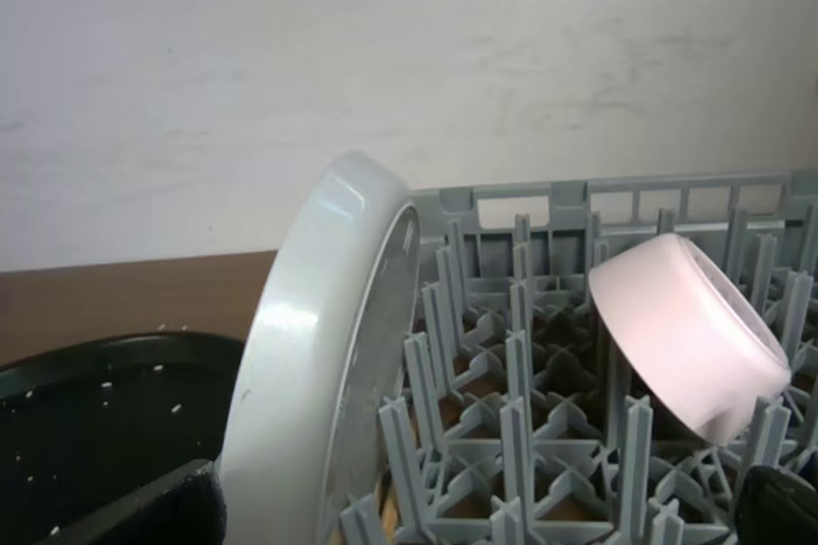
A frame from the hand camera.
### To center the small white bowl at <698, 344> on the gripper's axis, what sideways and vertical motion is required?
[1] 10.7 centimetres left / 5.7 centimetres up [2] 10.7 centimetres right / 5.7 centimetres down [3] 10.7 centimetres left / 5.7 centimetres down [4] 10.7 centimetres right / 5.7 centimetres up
2

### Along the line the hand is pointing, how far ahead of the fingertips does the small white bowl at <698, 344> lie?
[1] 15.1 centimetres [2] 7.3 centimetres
1

